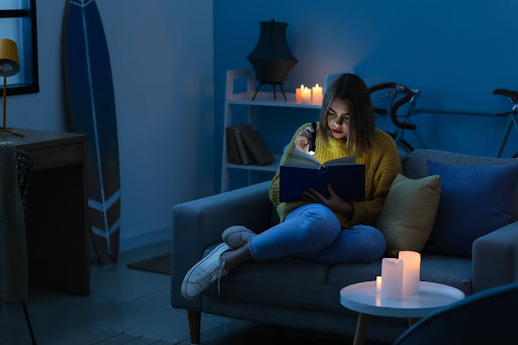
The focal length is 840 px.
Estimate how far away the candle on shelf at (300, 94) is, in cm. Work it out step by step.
Endpoints: (300, 85), (299, 104)
Real size ≈ 10.9 cm
Size in the image = √((300 - 299)² + (104 - 85)²) = 19 px
Distance = focal length × real size / size in the image = 840 × 10.9 / 19 = 481.9 cm
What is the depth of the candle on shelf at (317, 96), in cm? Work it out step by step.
Endpoints: (317, 83), (317, 105)
Real size ≈ 12.1 cm
Size in the image = 105 - 83 = 22 px
Distance = focal length × real size / size in the image = 840 × 12.1 / 22 = 462.0 cm
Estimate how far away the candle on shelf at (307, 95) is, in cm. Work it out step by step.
Endpoints: (306, 86), (306, 104)
Real size ≈ 9.9 cm
Size in the image = 104 - 86 = 18 px
Distance = focal length × real size / size in the image = 840 × 9.9 / 18 = 462.0 cm
